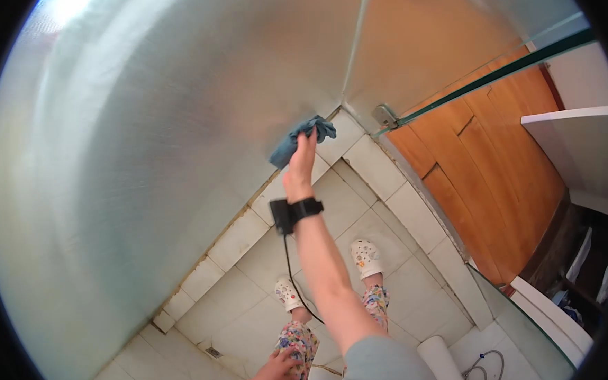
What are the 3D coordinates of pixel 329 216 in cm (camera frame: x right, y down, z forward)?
(9.5, 9.9, 78.5)

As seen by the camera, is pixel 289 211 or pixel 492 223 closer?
pixel 289 211

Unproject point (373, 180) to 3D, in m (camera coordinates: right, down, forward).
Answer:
(0.233, -0.032, 0.695)

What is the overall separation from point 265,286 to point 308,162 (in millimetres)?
674

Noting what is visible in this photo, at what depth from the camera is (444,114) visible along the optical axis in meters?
0.70

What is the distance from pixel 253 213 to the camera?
746 mm

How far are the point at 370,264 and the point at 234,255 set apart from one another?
52.1 centimetres

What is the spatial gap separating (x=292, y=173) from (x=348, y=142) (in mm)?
329

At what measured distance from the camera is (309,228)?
0.39 meters

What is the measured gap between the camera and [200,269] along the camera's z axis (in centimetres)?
79.3

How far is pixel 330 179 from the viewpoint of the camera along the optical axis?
0.76m

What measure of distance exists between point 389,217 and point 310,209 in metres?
0.48

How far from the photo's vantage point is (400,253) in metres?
0.78

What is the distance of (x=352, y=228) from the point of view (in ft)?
2.60

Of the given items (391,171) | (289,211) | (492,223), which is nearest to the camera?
(289,211)

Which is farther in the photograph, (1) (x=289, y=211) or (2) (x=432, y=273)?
(2) (x=432, y=273)

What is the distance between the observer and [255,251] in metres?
0.85

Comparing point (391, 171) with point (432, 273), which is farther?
point (432, 273)

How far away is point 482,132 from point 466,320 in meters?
1.04

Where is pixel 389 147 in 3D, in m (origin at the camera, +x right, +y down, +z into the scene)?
(0.284, -0.139, 0.660)

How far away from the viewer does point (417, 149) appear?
75.1 cm

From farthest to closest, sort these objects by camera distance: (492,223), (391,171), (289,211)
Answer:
(492,223)
(391,171)
(289,211)

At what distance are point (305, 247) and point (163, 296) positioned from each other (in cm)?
91.7
